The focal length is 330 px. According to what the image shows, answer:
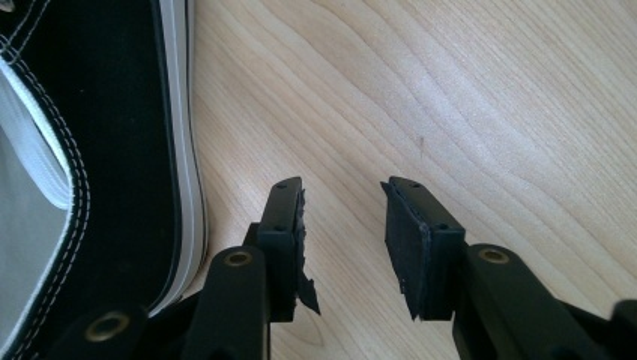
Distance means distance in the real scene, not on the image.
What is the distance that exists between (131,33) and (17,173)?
0.222 ft

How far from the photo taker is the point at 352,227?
0.515 ft

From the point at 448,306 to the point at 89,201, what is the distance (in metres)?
0.107

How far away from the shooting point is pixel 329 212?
0.516 feet

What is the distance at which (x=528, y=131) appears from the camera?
6.04 inches

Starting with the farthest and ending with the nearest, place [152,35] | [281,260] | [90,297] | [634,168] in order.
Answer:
1. [634,168]
2. [152,35]
3. [90,297]
4. [281,260]

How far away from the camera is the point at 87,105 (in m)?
0.106

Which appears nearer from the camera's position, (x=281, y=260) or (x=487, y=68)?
(x=281, y=260)

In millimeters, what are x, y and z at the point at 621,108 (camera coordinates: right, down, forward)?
(141, -33, 151)

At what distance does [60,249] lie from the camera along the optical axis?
0.091 m

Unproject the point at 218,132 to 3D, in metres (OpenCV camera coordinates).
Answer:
(-0.049, -0.023, 0.160)

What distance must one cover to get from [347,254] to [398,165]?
0.049 metres

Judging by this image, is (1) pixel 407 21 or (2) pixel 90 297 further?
(1) pixel 407 21

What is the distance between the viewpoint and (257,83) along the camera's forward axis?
15.9 centimetres

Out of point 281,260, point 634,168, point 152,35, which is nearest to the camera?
point 281,260

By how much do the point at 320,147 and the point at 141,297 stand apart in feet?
0.315

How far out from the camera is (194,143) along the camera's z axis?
0.154 m

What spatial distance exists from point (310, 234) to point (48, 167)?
4.31 inches

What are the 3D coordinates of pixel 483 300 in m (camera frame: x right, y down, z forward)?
(0.031, 0.023, 0.061)

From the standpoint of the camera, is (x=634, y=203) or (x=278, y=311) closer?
(x=278, y=311)

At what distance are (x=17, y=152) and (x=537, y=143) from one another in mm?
218

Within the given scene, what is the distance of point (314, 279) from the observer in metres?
0.158

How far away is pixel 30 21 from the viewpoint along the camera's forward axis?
9.4 cm
